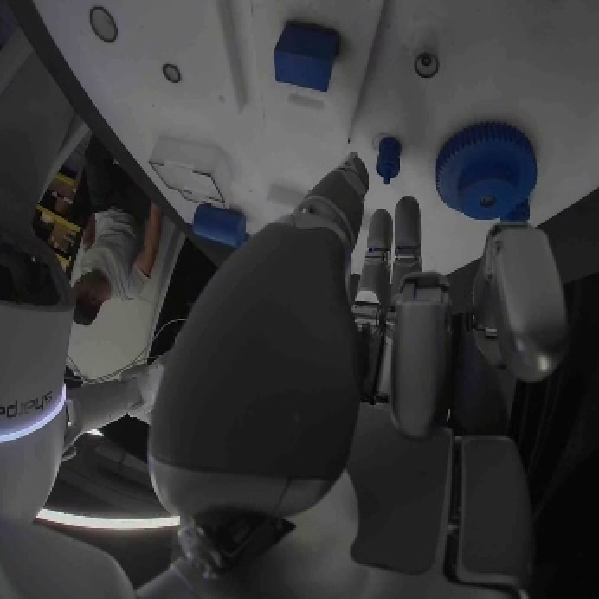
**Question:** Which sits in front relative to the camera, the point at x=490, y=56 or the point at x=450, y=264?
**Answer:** The point at x=490, y=56

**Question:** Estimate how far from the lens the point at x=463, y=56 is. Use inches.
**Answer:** 2.3 inches

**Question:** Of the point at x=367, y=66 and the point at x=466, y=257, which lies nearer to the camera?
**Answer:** The point at x=367, y=66

